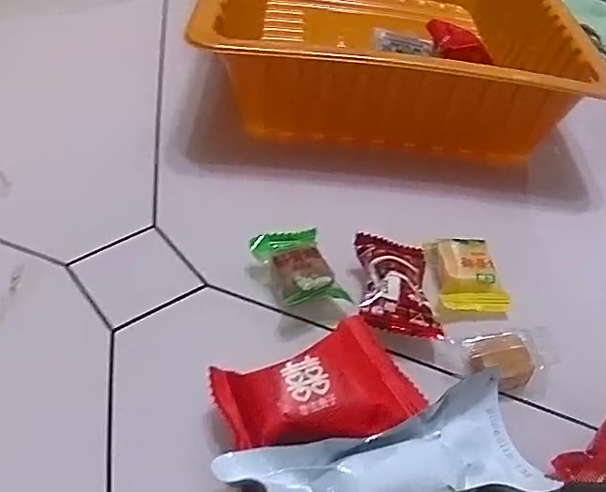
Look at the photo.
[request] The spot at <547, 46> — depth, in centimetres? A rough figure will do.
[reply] About 39 centimetres.
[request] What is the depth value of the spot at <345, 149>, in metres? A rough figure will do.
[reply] It's about 0.37 metres away.
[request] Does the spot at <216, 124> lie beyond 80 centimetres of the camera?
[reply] no
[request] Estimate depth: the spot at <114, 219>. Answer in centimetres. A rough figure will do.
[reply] That's 32 centimetres.
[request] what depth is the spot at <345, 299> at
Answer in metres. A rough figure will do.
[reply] The depth is 0.28 metres.
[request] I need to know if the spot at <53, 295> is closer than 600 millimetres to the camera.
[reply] yes
